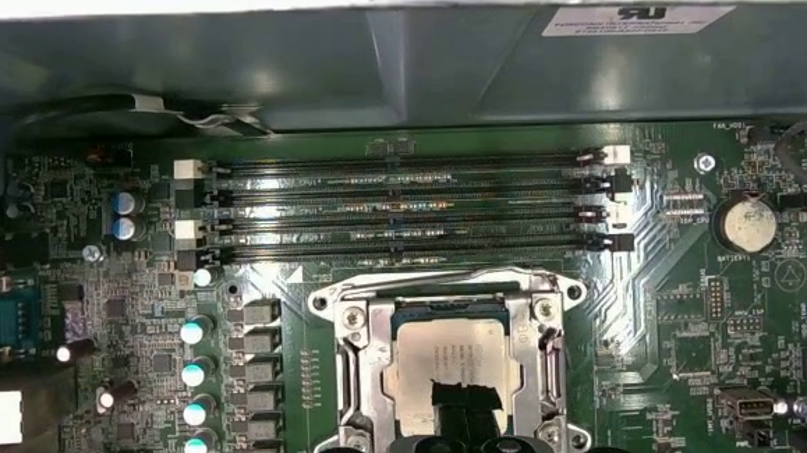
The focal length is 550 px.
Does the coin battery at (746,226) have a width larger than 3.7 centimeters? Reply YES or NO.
NO
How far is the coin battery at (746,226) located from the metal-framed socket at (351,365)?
I'd say 15.6 centimeters.
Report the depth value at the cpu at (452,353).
I'd say 20.0 centimeters.
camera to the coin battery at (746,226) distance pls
Roughly 20.7 centimeters from the viewpoint.
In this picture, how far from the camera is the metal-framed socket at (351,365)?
Its depth is about 20.2 centimeters.
